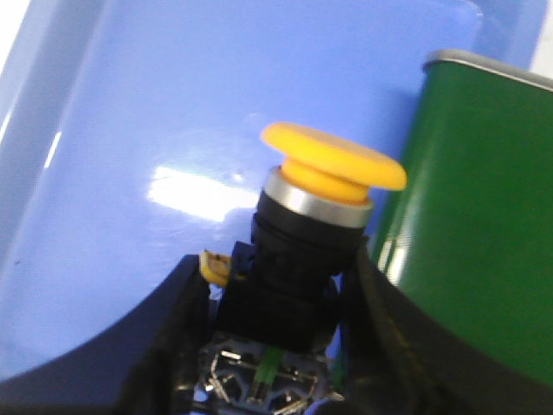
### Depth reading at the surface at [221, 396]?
Around 4.5 inches.

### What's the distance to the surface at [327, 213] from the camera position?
Around 4.2 inches.

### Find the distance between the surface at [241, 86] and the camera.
Around 9.7 inches.

